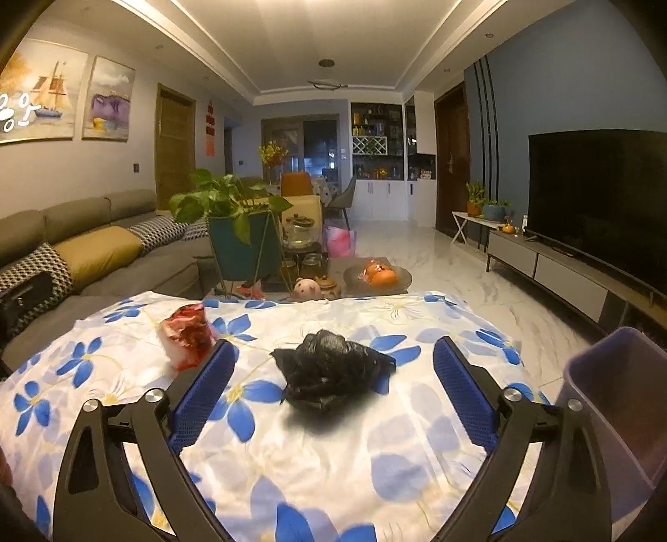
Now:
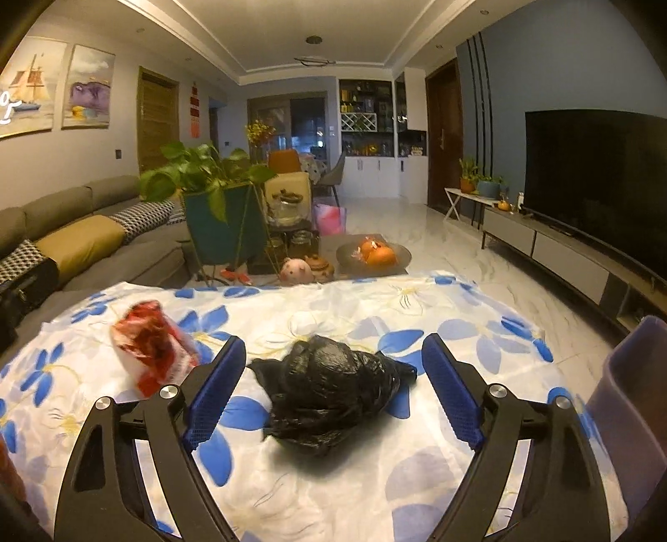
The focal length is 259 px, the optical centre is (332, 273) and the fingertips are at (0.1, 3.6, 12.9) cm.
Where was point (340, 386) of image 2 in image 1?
[337, 360]
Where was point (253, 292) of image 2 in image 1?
[270, 305]
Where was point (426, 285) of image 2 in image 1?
[416, 302]
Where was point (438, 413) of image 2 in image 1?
[410, 393]
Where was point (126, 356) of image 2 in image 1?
[172, 346]
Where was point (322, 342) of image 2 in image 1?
[326, 333]
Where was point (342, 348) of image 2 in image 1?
[339, 338]
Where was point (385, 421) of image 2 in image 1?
[370, 395]
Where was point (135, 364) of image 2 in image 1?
[179, 352]
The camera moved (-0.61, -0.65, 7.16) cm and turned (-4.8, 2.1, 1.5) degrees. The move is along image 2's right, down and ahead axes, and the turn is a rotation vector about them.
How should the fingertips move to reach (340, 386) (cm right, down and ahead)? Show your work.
Same point in image 1: (337, 360)
Lens distortion: small
Corrected for the turn = (337, 360) rotated by (4.8, -2.1, -1.5) degrees = (329, 336)
Shift in y = 336 - 386 = -50 px
Pixels from centre = 336 - 273 = 63 px
Depth = (focal length · move down - pixels from centre · move ahead) / shift = (259 · (-0.65) - 63 · 7.16) / (-50) = (-168.35 - 451.08) / (-50) = -619.43 / (-50) = 12.4 cm
Right of the camera ≈ 0.4 cm
Down from the camera ≈ 5.8 cm
Offset = (right, down, depth) - fingertips = (0.4, 5.8, 12.4) - (0.1, 3.6, 12.9) = (0.3, 2.2, -0.5) cm
Between the fingers? no
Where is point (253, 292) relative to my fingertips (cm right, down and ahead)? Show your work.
Same point in image 1: (270, 305)
Lens distortion: small
Corrected for the turn = (270, 305) rotated by (4.8, -2.1, -1.5) degrees = (261, 285)
Shift in x = 261 - 253 = 8 px, too small to triangulate
Depth by eye ≈ 36.4 cm
Right of the camera ≈ -11.5 cm
Down from the camera ≈ 2.8 cm
Offset = (right, down, depth) - fingertips = (-11.5, 2.8, 36.4) - (0.1, 3.6, 12.9) = (-11.6, -0.8, 23.5) cm
Between the fingers? no
